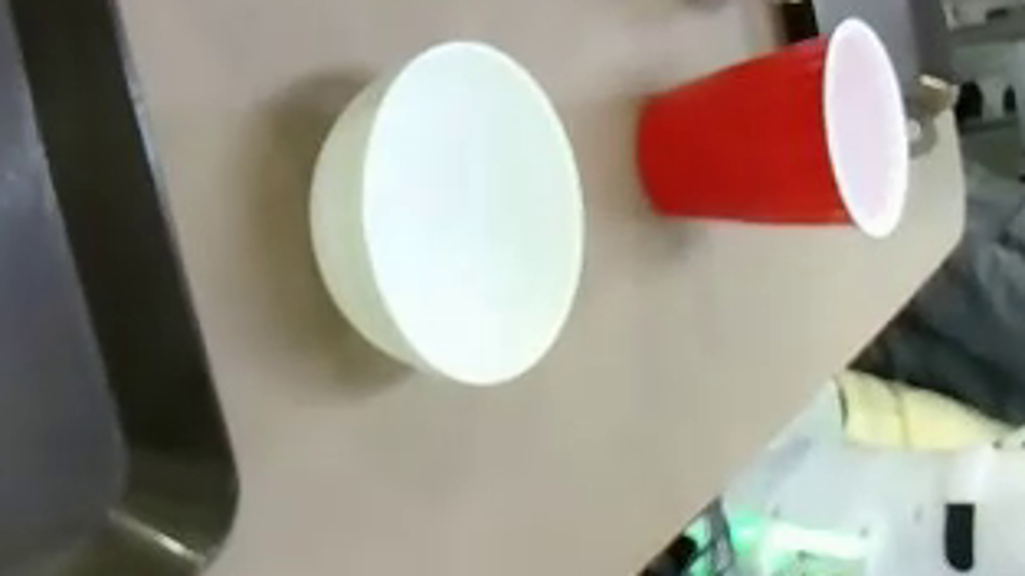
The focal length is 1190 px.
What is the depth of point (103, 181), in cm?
31.7
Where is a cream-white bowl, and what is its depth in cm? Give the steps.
Location: (450, 188)
Edges: (448, 44), (448, 378)
Apparent size = 378 - 44 = 334 px
Physical size ~ 10.8 cm
Distance from the camera = focal length * physical size / apparent size = 1190 * 10.8 / 334 = 38.5 cm
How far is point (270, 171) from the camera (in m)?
0.385
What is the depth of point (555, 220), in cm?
42.0
